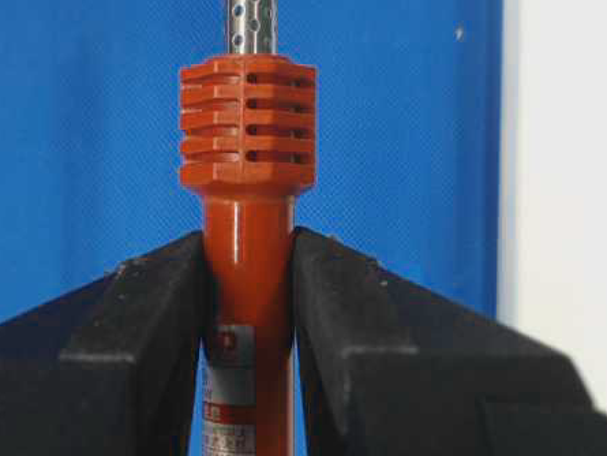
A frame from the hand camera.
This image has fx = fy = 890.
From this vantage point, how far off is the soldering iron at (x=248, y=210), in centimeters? 14.7cm
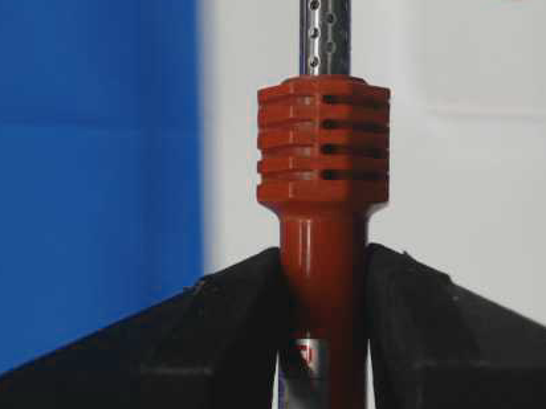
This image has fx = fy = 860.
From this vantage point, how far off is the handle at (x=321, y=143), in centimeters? 14.7cm
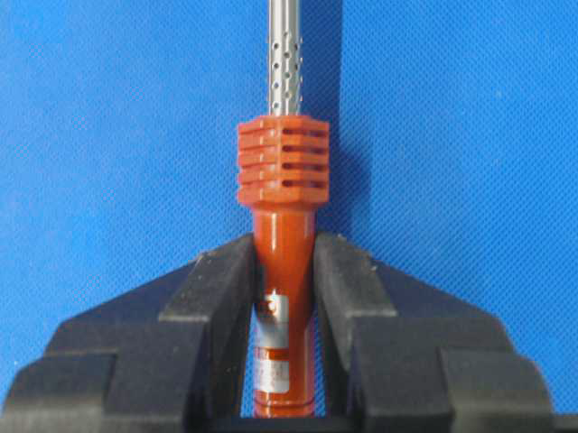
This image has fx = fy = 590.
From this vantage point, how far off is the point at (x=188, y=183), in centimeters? 14.9cm
